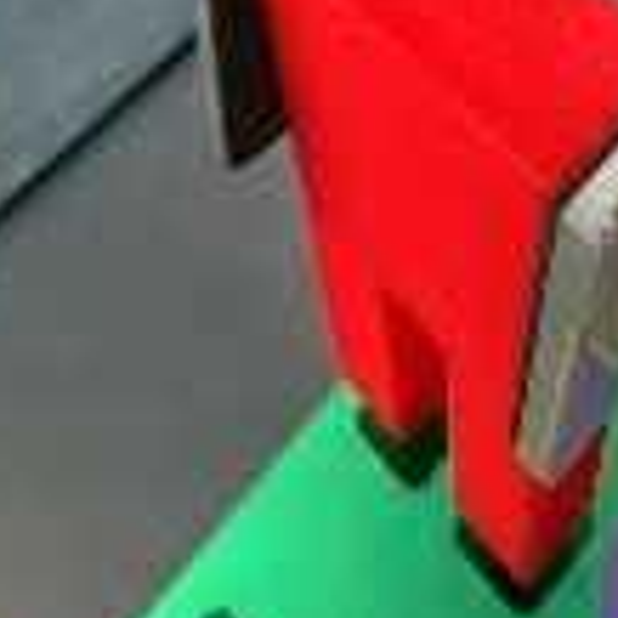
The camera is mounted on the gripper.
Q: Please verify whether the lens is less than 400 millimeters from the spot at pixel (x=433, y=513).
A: Yep
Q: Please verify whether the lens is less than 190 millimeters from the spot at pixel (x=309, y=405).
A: Nope
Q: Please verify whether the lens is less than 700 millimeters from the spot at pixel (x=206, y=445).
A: Yep
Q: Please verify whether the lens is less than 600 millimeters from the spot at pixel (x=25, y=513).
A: Yep
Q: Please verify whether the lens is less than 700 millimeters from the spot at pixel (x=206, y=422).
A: Yep
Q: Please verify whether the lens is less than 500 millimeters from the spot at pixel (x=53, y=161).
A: Yep
